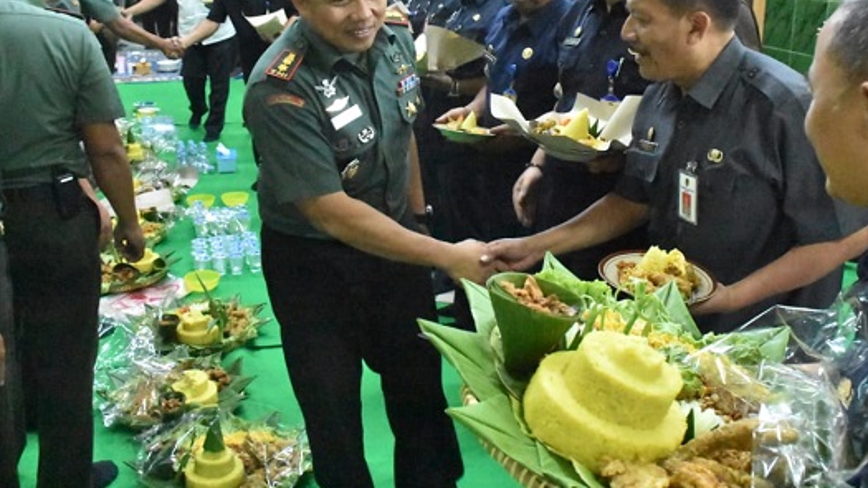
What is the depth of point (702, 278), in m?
1.96
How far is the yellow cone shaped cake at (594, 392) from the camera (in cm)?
124.1
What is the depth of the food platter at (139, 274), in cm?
390.4
